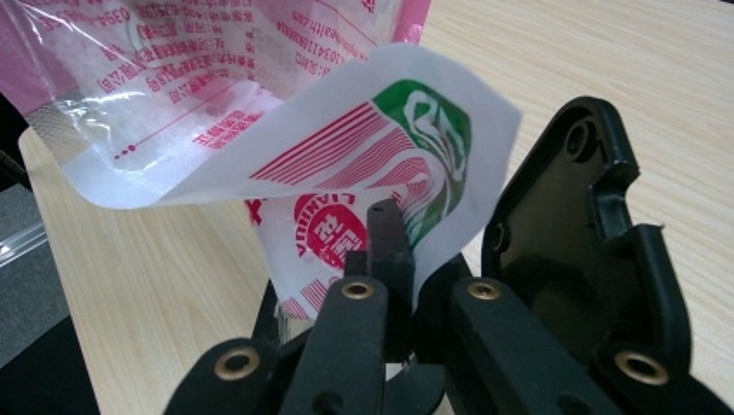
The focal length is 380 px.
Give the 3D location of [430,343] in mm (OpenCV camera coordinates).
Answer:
(13, 29, 79)

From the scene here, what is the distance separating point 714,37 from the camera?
329 mm

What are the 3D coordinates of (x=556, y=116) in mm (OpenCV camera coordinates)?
(51, -24, 100)

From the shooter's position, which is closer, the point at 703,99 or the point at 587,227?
the point at 587,227

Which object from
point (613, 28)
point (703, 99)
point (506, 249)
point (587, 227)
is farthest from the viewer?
point (613, 28)

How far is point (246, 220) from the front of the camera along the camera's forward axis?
28.1cm

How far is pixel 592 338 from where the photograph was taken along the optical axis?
6.4 cm

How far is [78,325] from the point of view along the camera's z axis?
248mm

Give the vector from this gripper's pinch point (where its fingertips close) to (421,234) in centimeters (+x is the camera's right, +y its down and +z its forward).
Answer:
(0.4, 0.0, -2.2)

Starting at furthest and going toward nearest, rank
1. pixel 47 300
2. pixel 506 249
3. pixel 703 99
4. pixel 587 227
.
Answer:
pixel 47 300, pixel 703 99, pixel 506 249, pixel 587 227

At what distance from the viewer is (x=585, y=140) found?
0.087 meters

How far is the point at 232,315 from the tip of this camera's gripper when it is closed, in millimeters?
170

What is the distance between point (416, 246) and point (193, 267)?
223mm

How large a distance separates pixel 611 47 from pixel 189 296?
40.8 centimetres

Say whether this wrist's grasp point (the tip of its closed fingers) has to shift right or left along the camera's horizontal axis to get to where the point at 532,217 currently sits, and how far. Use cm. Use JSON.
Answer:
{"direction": "right", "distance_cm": 4.0}

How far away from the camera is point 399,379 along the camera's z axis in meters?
0.122

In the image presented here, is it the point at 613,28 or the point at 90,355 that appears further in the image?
the point at 613,28

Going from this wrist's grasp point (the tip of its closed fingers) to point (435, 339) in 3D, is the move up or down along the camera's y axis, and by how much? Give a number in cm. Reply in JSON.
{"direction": "down", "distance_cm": 2.1}

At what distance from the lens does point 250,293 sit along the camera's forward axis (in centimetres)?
24.7

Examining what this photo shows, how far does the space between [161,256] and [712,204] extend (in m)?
0.374

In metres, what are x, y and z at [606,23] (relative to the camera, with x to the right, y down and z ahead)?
(0.233, -0.178, 0.361)

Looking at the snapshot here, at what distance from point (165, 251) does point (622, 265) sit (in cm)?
28.6

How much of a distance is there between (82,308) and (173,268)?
0.213 ft

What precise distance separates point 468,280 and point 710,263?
0.231m

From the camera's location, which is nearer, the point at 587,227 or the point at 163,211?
the point at 587,227

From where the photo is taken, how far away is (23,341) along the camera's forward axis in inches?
36.61

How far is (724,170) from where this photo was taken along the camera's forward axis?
0.829 feet
